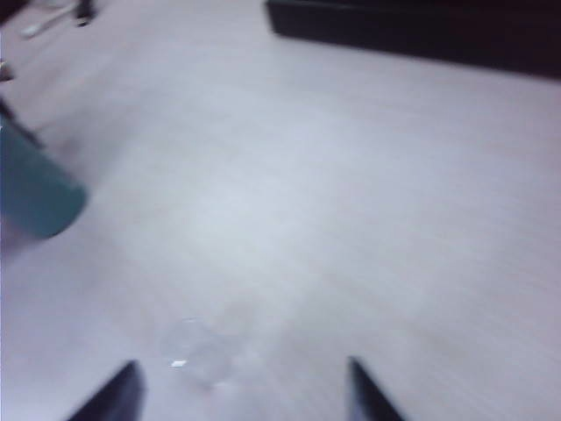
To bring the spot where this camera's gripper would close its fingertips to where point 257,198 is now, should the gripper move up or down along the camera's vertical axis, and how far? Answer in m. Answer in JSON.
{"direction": "up", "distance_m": 0.043}

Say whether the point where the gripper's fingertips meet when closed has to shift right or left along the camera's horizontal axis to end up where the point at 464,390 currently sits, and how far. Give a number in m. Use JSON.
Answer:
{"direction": "right", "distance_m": 0.072}

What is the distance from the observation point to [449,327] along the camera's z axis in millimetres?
156

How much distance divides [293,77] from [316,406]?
0.21 meters

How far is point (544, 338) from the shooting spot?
5.62 inches

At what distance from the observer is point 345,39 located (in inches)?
10.87

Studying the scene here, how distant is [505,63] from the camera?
21.6 centimetres

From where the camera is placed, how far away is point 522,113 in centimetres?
20.1

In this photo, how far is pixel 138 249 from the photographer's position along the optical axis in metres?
0.24

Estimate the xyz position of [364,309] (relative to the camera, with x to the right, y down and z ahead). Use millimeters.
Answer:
(34, 43, 171)

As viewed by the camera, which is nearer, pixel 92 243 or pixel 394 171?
pixel 394 171

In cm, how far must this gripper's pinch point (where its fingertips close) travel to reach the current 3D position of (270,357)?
8.1

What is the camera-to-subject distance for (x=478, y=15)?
0.21m

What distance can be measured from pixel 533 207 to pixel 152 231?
0.20m

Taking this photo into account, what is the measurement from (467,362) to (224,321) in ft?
0.34

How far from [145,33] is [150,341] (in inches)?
13.07

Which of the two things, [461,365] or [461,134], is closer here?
[461,365]

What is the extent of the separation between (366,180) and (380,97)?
63mm

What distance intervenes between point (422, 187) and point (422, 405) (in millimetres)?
98

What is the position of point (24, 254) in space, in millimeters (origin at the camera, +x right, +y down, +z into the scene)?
(-175, 31, 268)

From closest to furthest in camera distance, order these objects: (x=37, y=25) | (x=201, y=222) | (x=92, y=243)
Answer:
1. (x=201, y=222)
2. (x=92, y=243)
3. (x=37, y=25)

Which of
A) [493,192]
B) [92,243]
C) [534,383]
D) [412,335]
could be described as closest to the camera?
[534,383]

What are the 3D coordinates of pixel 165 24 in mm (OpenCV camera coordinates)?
(-122, -186, 405)

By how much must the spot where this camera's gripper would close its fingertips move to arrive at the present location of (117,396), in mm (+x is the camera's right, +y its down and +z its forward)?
(-24, 0, -16)

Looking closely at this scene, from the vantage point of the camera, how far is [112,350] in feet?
0.66

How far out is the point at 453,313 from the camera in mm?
158

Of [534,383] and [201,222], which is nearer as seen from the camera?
[534,383]
